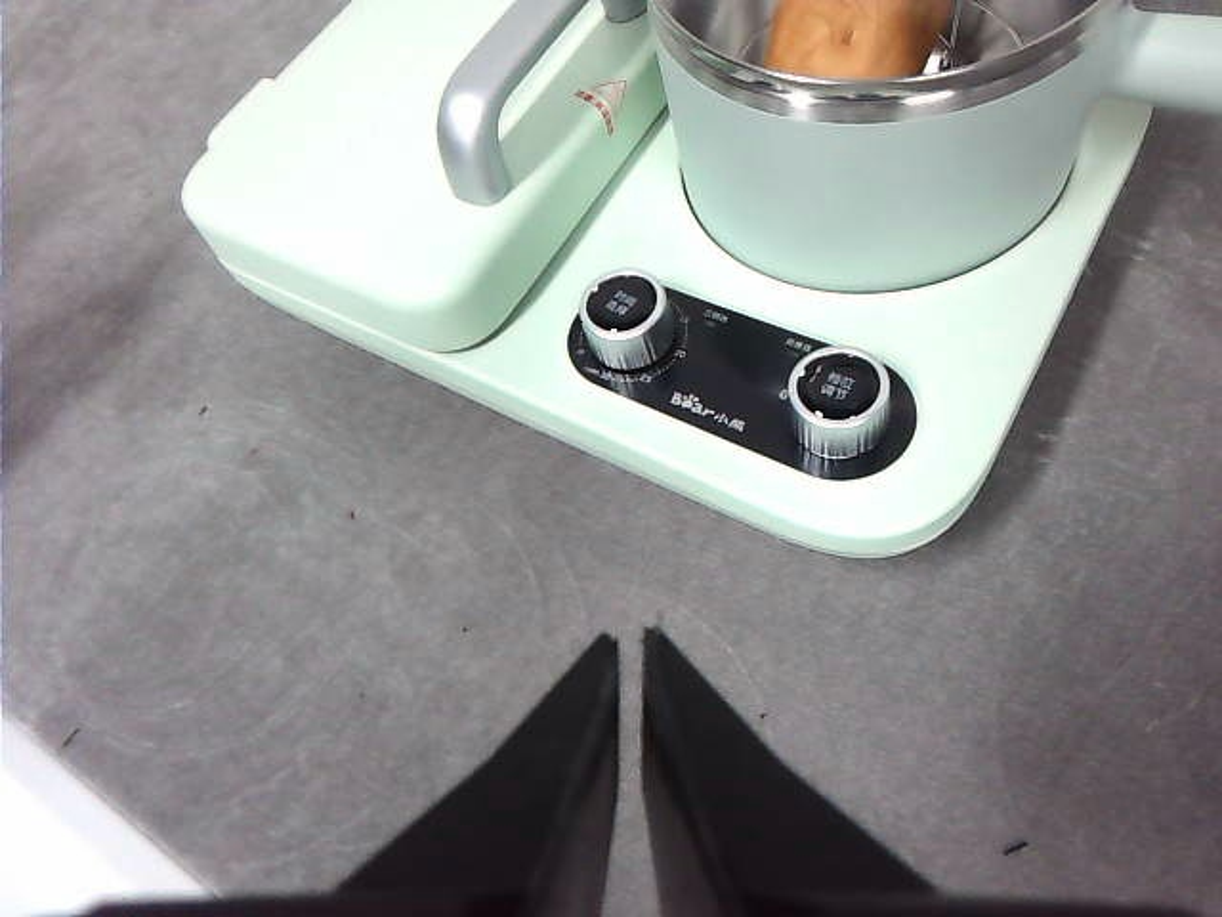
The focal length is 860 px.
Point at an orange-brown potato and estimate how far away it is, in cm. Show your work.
Location: (833, 39)
Endpoints: (770, 40), (936, 40)
Apparent size = 936 - 770 = 166 px
Real size ≈ 5.7 cm
Distance from the camera = focal length * real size / apparent size = 860 * 5.7 / 166 = 29.5 cm
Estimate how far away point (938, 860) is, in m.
0.277
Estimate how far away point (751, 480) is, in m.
0.295
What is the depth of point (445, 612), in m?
0.352
